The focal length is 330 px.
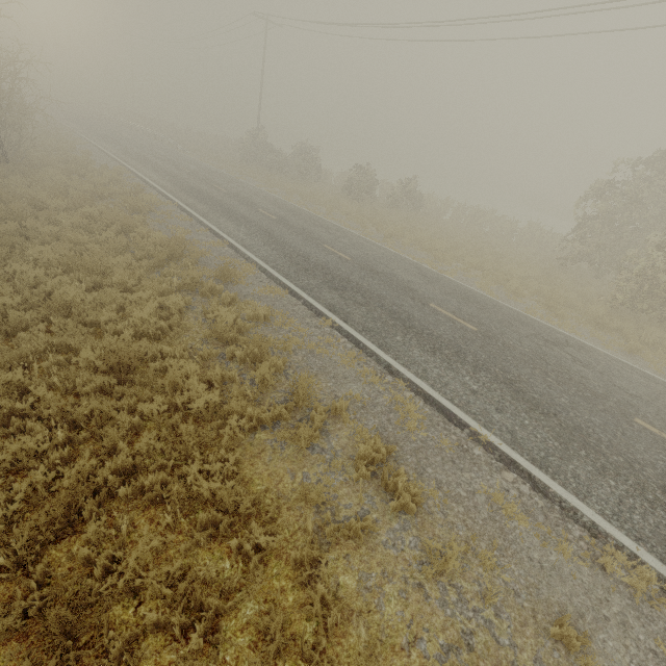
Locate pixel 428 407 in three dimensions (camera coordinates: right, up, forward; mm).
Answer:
(2004, -1566, 7008)

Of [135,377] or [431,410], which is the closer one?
[135,377]

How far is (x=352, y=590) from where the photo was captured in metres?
3.77

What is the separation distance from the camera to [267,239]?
46.1ft

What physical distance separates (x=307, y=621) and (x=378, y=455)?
2.28m

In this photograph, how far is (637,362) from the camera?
35.4ft

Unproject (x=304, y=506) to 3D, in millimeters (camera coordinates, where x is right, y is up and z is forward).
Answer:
(-416, -2518, 4840)

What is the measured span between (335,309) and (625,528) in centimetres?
743

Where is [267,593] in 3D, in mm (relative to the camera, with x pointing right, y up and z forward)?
(-771, -3090, 3947)

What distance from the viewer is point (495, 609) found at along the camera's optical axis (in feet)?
13.4

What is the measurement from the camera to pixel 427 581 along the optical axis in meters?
4.21

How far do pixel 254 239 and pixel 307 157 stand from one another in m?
19.8

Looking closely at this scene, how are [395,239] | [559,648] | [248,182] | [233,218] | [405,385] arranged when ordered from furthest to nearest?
[248,182] → [395,239] → [233,218] → [405,385] → [559,648]

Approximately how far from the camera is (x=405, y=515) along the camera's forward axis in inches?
193

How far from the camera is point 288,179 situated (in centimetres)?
3020

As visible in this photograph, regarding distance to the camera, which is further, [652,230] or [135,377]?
[652,230]

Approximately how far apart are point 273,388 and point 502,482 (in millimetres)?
4471

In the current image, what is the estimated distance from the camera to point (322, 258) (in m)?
13.1

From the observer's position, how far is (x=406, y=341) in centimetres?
883

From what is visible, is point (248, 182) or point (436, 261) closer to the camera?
point (436, 261)

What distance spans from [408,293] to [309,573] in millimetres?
9104

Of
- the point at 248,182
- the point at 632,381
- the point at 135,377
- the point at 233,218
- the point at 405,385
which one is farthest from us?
the point at 248,182

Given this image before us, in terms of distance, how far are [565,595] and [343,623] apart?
2971mm
